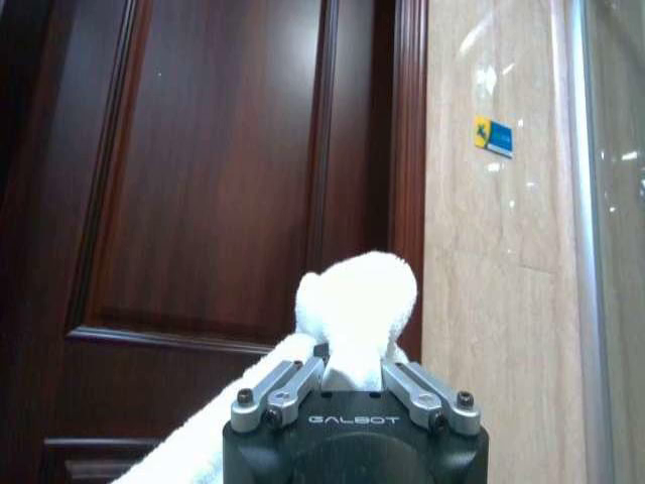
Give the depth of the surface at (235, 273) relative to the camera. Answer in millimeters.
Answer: 671 mm
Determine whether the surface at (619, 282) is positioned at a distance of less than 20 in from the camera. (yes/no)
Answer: no
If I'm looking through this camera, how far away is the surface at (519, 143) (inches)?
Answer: 32.7 in
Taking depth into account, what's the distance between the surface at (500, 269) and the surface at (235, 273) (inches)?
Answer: 23.4 in
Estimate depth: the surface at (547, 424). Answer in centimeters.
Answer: 74.5 cm
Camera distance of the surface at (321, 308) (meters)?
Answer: 0.214 m
